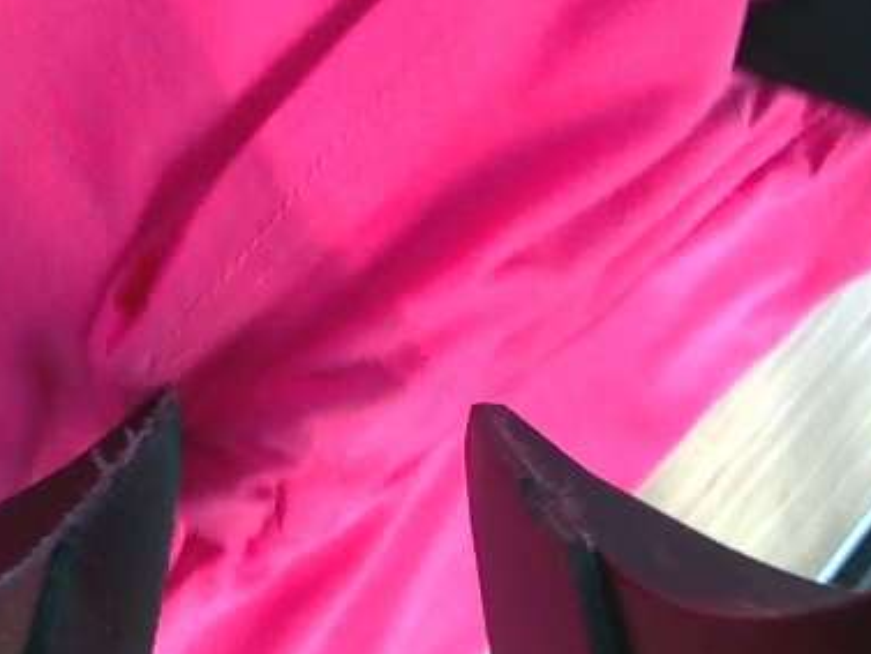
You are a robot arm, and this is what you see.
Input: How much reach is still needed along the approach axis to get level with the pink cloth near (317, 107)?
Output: 0.039 m.
